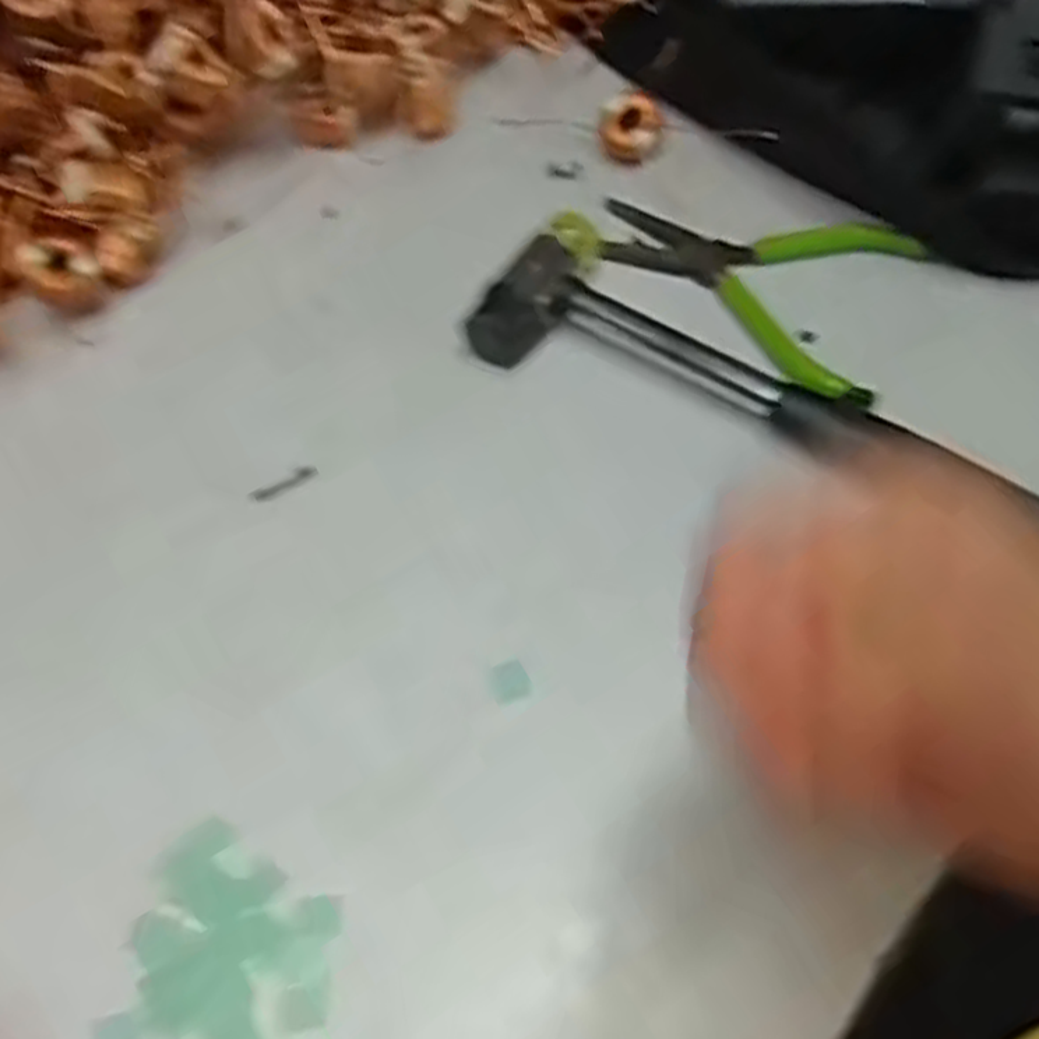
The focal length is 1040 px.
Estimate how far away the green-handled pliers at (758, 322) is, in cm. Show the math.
Opposite edges: (607, 200), (871, 402)
Physical size parallel to the image plane ≈ 11.8 cm
Size in the image = √((871 − 607)² + (402 − 200)²) = 332 px
Depth = focal length × physical size ÷ size in the image = 1040 × 11.8 ÷ 332 = 37.0 cm
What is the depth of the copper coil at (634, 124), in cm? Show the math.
Opposite edges: (630, 91), (630, 165)
Physical size parallel to the image plane ≈ 2.8 cm
Size in the image = 165 − 91 = 74 px
Depth = focal length × physical size ÷ size in the image = 1040 × 2.8 ÷ 74 = 39.4 cm
